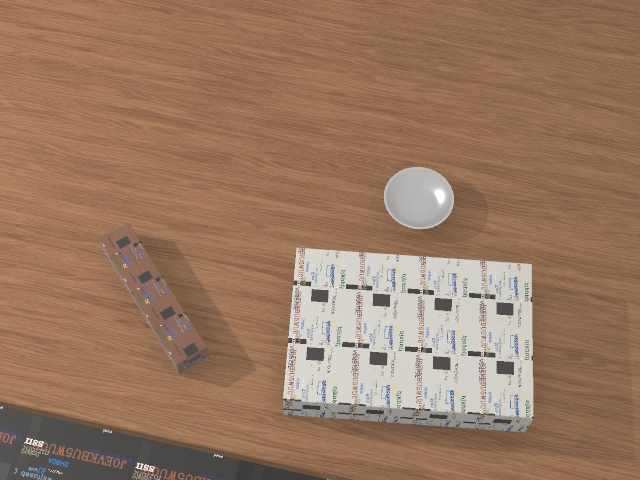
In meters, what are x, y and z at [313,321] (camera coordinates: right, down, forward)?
(-0.008, 0.101, 1.347)

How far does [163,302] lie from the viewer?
138.4 centimetres

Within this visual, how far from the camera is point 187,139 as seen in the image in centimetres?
152.9

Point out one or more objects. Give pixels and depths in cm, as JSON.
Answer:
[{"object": "box", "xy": [154, 298], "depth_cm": 138.6}]

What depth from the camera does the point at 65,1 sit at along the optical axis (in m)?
1.629

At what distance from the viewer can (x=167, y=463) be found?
220.2 cm

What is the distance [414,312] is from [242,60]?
48.1 centimetres

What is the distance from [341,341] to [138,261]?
28.7 centimetres

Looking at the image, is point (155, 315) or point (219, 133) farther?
point (219, 133)

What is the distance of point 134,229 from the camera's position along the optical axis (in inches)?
57.77

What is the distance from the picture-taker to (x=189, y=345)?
1359 millimetres

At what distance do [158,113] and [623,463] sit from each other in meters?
0.782

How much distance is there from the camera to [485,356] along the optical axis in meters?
1.330

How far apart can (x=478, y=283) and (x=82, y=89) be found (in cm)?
63.3

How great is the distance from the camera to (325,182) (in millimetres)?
1502

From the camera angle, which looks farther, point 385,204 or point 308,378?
point 385,204

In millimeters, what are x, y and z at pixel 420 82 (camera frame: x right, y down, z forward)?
(145, -228, 1574)
